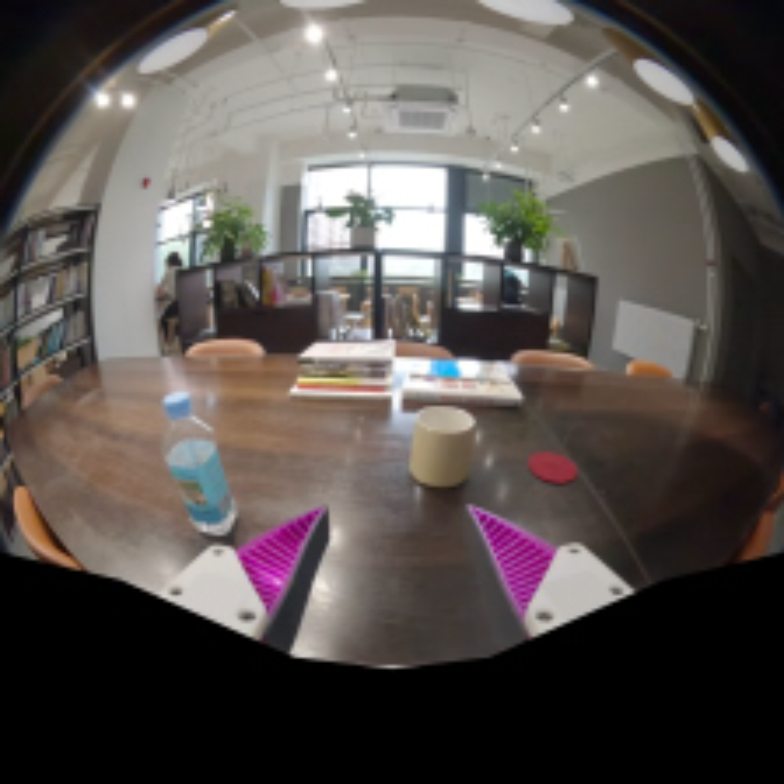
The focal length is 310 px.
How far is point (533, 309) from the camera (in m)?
1.915
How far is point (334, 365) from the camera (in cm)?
72.7
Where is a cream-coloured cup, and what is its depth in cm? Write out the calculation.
Pixel: (442, 446)
Opposite edges: (411, 446), (474, 446)
Span in the image = 474 − 411 = 63 px
Real span ≈ 8.5 cm
Depth = focal length × real span ÷ span in the image = 310 × 8.5 ÷ 63 = 41.8 cm
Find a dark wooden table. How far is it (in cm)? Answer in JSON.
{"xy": [351, 474], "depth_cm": 43.6}
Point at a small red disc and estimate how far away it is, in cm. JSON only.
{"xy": [558, 467], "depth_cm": 44.1}
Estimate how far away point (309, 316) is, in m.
1.787
